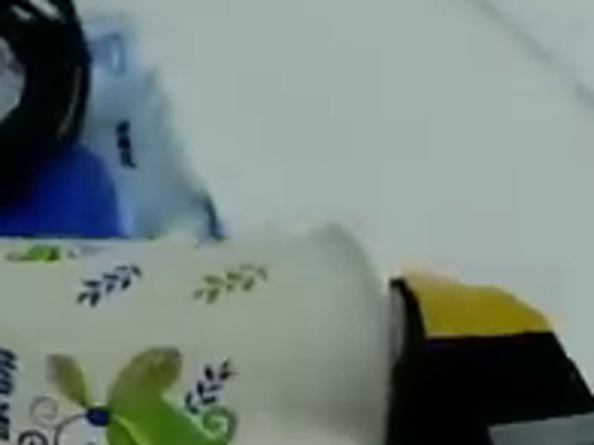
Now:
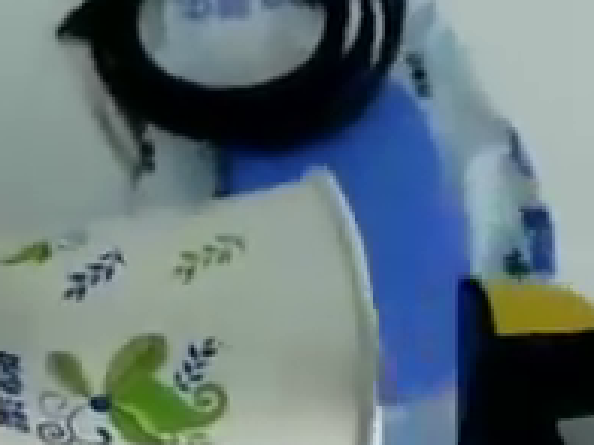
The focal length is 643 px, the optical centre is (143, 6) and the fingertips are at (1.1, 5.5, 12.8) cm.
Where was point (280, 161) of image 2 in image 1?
out of view
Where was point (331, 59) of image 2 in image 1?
[22, 127]
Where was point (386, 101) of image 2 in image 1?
[76, 171]
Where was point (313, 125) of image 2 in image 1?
[7, 191]
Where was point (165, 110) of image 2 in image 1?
out of view
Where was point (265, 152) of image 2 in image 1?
out of view
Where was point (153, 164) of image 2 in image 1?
out of view
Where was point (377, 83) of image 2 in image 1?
[66, 152]
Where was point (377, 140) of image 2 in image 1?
[62, 209]
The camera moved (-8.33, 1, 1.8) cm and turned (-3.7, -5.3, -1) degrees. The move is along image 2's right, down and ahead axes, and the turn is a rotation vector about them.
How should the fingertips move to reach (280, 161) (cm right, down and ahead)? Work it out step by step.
In image 1: out of view, so can't triangulate
Estimated depth: about 18.7 cm
Right of the camera: about 4.1 cm
Down from the camera: about 4.7 cm
From the fingertips = (right, down, depth) - fingertips = (4.1, 4.7, 18.7) - (1.1, 5.5, 12.8) = (3.0, -0.8, 5.9) cm
Between the fingers? no
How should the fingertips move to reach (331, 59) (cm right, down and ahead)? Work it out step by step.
In image 1: (22, 127)
Lens distortion: small
Without the rotation = (22, 127) rotated by (3.7, 5.3, 1) degrees = (82, 82)
Shift in x = 82 - 331 = -249 px
Pixels from centre = 82 - 143 = -61 px
Depth = (focal length * move right - pixels from centre * move ahead) / shift = (643 * (-8.33) - (-61) * 1.8) / (-249) = (-5356.19 - (-109.8)) / (-249) = -5246.39 / (-249) = 21.1 cm
Right of the camera: about 6.4 cm
Down from the camera: about 1.8 cm
From the fingertips = (right, down, depth) - fingertips = (6.4, 1.8, 21.1) - (1.1, 5.5, 12.8) = (5.3, -3.7, 8.3) cm
Between the fingers? no
